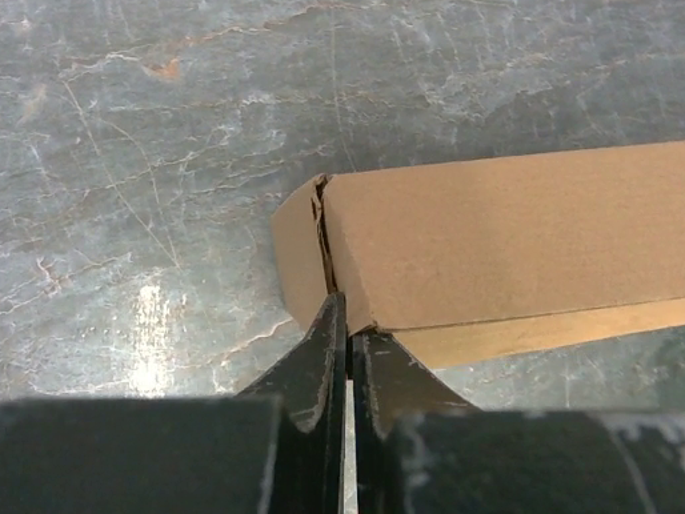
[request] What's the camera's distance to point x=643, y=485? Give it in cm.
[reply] 3.0 centimeters or so.
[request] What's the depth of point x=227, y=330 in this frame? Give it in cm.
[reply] It's 32.4 centimeters away.
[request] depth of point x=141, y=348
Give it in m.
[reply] Roughly 0.315 meters from the viewpoint.
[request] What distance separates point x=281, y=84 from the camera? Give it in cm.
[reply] Roughly 33.1 centimeters.
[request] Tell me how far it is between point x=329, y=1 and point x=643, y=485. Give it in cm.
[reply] I get 35.8 centimeters.
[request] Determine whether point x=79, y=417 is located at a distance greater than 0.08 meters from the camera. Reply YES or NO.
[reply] NO
